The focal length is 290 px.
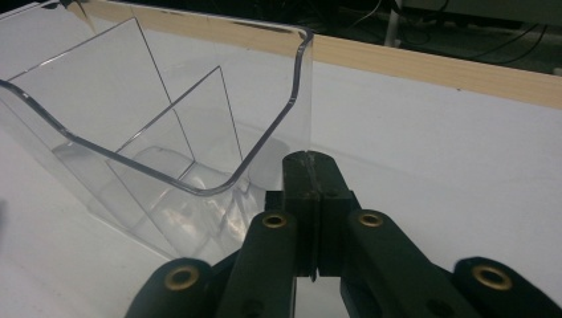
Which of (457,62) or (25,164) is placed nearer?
(25,164)

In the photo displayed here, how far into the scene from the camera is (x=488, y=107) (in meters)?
0.213

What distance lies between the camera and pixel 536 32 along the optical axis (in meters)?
1.520

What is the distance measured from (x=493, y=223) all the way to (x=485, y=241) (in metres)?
0.014

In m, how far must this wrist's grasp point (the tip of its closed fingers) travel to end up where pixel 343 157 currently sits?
0.086

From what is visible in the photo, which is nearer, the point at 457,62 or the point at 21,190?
the point at 21,190

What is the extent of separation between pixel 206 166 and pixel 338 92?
0.409ft

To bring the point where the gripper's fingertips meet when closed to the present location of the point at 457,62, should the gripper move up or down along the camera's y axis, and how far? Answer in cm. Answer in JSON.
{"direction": "up", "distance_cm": 10.4}

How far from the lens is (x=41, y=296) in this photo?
0.142 metres

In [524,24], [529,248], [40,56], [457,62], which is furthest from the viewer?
[524,24]

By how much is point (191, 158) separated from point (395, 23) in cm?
148.8

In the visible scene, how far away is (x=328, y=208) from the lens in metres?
0.077

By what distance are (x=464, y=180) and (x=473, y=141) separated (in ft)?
0.126

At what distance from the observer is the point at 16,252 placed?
6.26 inches

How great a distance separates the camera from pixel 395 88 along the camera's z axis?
237 mm

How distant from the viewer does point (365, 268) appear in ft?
0.204

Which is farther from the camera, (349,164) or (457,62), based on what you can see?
(457,62)

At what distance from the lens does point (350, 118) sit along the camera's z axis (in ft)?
0.711

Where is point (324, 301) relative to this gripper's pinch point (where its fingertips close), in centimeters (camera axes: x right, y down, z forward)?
(1.1, 5.9, 1.9)

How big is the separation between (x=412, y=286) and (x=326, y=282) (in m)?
0.085

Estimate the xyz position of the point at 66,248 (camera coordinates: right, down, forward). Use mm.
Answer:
(-118, 50, 158)

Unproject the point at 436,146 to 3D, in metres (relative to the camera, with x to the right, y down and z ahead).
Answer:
(0.104, -0.008, 0.191)

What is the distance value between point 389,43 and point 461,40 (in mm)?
466

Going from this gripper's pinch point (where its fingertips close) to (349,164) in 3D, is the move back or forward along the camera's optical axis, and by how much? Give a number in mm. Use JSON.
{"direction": "forward", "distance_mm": 73}

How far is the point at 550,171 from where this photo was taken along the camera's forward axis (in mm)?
171

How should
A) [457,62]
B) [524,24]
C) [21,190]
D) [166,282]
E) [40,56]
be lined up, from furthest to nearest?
[524,24] → [40,56] → [457,62] → [21,190] → [166,282]

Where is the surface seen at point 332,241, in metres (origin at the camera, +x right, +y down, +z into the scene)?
(0.014, 0.023, 0.079)
